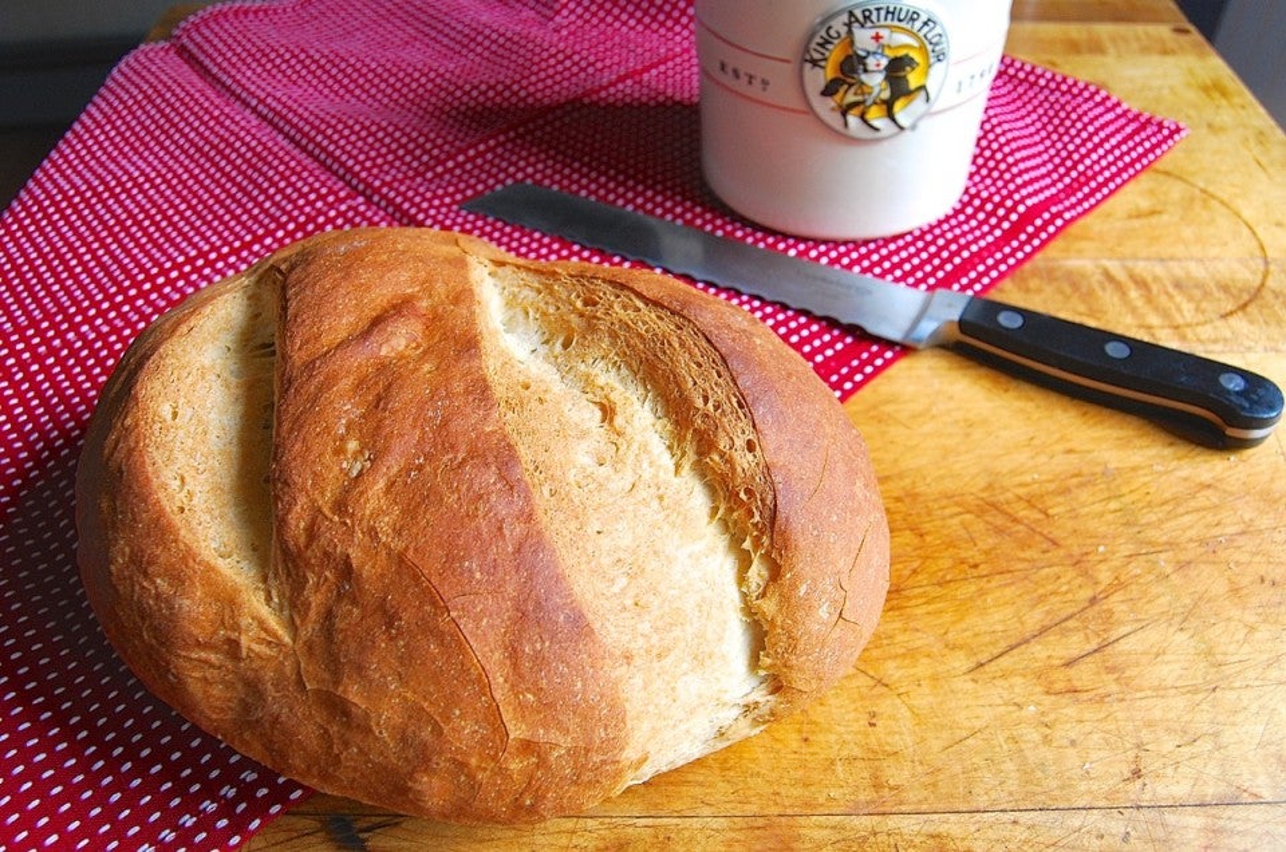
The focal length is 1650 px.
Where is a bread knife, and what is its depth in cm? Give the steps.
Location: (924, 318)
Edges: (469, 204), (1279, 418)
Size in pixels = √((1279 - 469)² + (418 - 204)²) = 838 px
Actual size ≈ 33.1 cm
Distance = focal length · actual size / size in pixels = 1650 · 33.1 / 838 = 65.2 cm
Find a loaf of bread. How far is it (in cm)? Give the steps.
Location: (472, 523)
Edges: (77, 489), (887, 556)
Size in pixels = √((887 - 77)² + (556 - 489)²) = 813 px
Actual size ≈ 24.4 cm
Distance = focal length · actual size / size in pixels = 1650 · 24.4 / 813 = 49.5 cm
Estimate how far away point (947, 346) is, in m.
0.659
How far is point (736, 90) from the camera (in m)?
0.684
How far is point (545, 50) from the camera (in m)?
0.874
